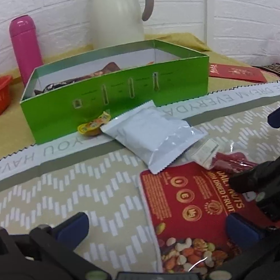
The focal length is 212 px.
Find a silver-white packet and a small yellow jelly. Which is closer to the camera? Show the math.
Silver-white packet: at (153, 136), depth: about 20.8 cm
Small yellow jelly: at (93, 125), depth: about 24.9 cm
Depths: 20.8 < 24.9
Closer: silver-white packet
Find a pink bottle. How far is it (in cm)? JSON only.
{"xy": [25, 51], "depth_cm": 35.0}
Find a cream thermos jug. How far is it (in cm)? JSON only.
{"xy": [118, 12], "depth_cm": 36.7}
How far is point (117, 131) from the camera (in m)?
0.234
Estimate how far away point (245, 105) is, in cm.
30.3
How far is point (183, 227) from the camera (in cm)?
15.0
